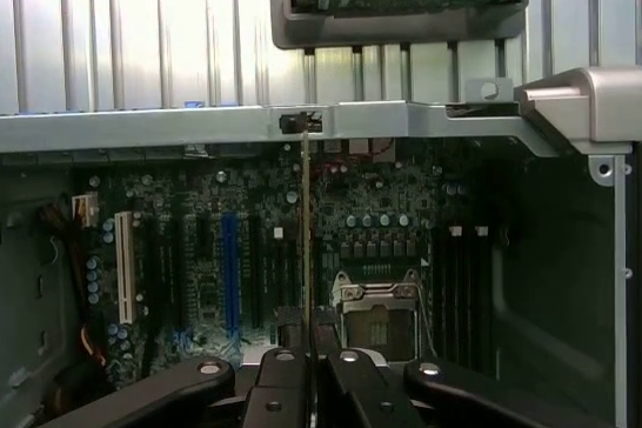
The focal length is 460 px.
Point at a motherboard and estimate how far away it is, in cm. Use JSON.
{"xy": [198, 231], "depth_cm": 36.4}
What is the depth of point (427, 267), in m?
0.37
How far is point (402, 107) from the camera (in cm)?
21.4
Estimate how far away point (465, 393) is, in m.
0.09
